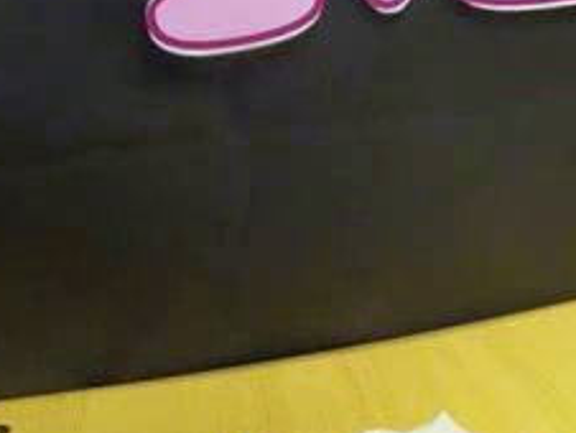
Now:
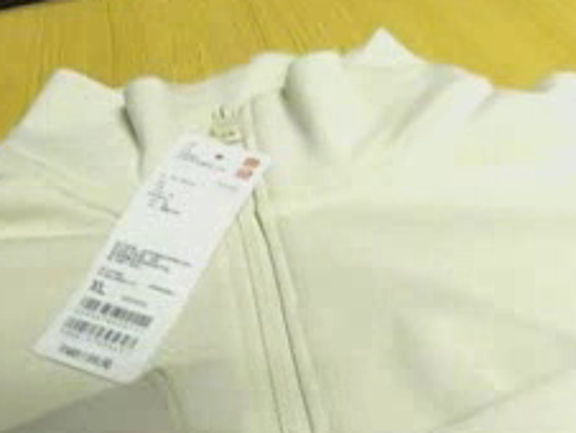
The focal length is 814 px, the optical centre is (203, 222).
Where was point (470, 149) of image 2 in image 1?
out of view
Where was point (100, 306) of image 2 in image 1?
out of view
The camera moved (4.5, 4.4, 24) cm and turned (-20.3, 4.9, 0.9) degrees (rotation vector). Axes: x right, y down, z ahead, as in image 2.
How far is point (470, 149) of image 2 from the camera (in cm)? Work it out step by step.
Match in image 1: out of view, so can't triangulate
Depth by eye: about 28.3 cm
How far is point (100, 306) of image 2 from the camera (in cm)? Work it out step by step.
Match in image 1: out of view, so can't triangulate
Depth by eye: about 25.5 cm
